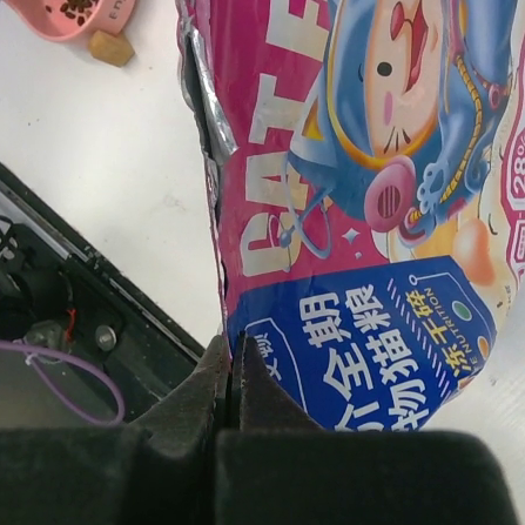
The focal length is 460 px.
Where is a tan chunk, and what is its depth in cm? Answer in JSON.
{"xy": [113, 48], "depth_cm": 44.1}
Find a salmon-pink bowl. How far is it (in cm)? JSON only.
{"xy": [54, 18], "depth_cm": 47.0}
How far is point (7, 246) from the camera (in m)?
0.556
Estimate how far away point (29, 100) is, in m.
0.536
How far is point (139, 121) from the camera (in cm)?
47.7
